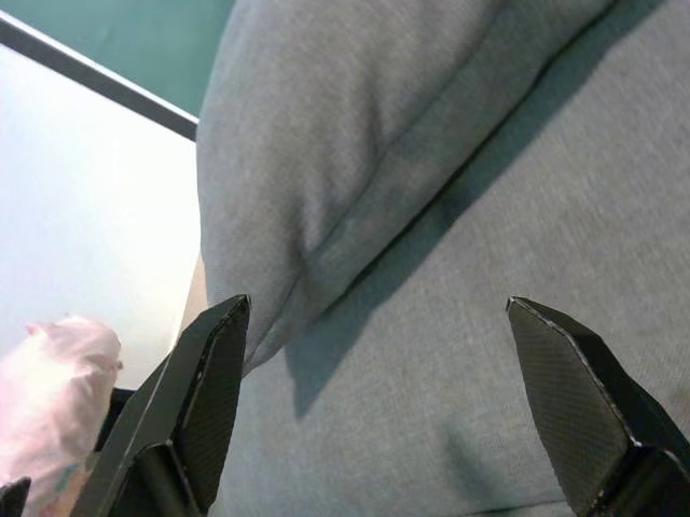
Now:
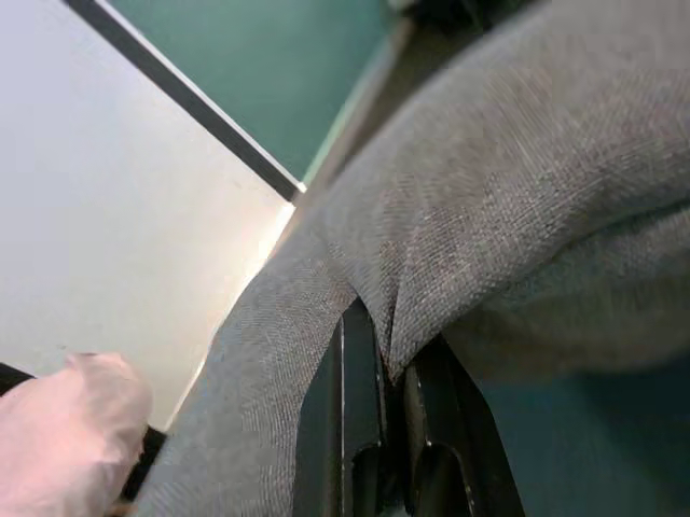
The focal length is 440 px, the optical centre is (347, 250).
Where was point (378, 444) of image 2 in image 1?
on the gripper
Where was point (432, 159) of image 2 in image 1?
out of view
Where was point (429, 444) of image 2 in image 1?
on the gripper
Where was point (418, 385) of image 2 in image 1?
on the gripper
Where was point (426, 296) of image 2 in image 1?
out of view
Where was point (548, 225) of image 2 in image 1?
out of view
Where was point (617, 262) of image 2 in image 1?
out of view
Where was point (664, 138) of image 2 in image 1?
out of view
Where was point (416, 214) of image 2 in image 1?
out of view
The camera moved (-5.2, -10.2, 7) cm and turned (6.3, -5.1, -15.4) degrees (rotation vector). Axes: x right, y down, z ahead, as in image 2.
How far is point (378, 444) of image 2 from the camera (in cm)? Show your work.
In image 1: it moves with the camera, so can't triangulate
Depth by eye: about 6.7 cm
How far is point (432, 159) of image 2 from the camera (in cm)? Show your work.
In image 1: out of view, so can't triangulate
Depth by eye: about 9.2 cm
